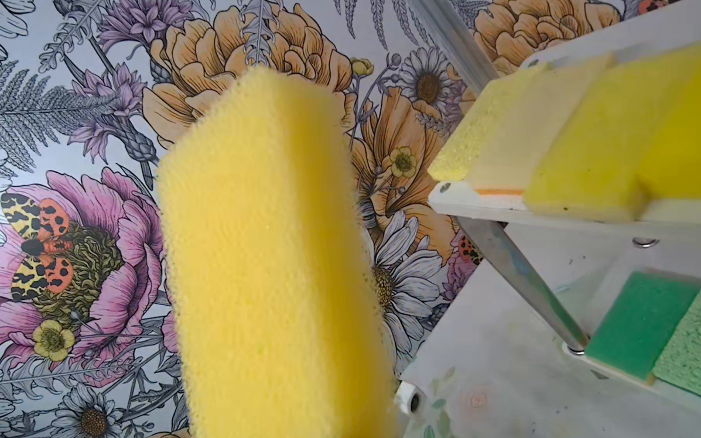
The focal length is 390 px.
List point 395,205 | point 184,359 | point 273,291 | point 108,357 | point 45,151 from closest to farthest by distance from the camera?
point 273,291, point 184,359, point 45,151, point 108,357, point 395,205

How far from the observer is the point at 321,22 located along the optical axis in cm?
70.6

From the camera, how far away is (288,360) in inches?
3.73

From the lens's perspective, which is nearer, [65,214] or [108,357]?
[65,214]

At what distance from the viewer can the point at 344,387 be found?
0.09 metres

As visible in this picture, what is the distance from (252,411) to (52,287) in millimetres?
662

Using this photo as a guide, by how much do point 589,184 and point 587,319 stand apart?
348mm

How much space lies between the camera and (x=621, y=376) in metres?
0.45

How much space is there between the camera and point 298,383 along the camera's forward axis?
0.302ft

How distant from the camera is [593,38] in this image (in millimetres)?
385

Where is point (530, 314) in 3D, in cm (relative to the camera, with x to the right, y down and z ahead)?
(29.7, 15.2, 66.5)

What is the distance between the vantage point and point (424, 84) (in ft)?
2.62

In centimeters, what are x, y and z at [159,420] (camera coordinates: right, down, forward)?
(-34.7, 34.3, 67.3)

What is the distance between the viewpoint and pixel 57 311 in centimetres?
59.5

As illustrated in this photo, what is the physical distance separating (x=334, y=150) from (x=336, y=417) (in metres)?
0.06

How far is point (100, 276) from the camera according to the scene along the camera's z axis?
614 millimetres

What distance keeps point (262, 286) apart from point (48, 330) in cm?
69.0

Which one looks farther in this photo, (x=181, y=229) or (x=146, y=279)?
(x=146, y=279)

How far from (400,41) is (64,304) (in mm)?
722

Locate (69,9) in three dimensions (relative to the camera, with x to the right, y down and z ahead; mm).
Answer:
(-407, -281, 566)

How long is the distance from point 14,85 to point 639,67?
73.0cm

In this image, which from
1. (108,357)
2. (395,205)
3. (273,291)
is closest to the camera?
(273,291)

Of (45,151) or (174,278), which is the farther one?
(45,151)
